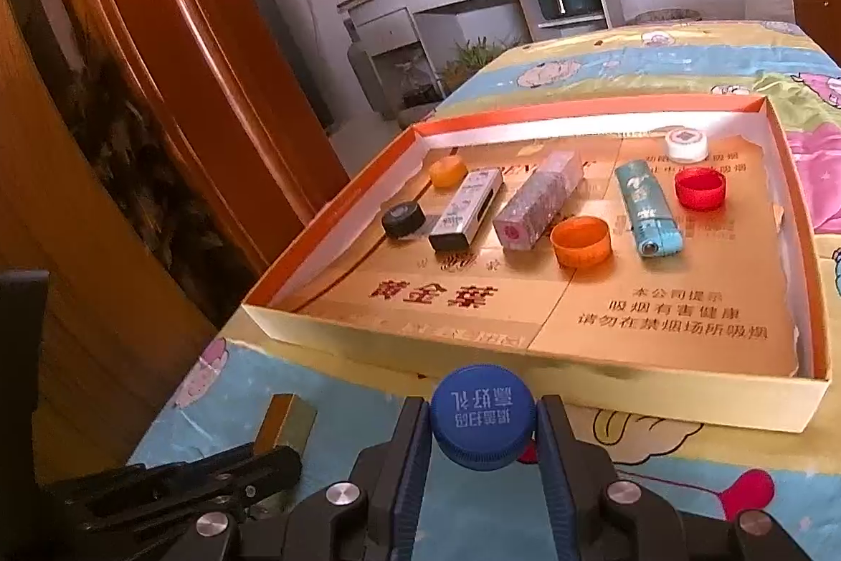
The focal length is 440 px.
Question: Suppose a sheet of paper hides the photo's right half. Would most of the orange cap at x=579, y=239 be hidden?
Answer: yes

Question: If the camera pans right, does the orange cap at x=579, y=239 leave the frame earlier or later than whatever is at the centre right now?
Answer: later

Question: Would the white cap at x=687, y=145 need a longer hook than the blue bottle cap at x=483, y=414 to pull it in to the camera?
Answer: yes

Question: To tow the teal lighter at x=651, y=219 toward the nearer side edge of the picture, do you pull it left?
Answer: no

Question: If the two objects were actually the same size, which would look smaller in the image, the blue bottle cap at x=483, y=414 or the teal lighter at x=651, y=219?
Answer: the teal lighter

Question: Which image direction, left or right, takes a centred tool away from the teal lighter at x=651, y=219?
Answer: left

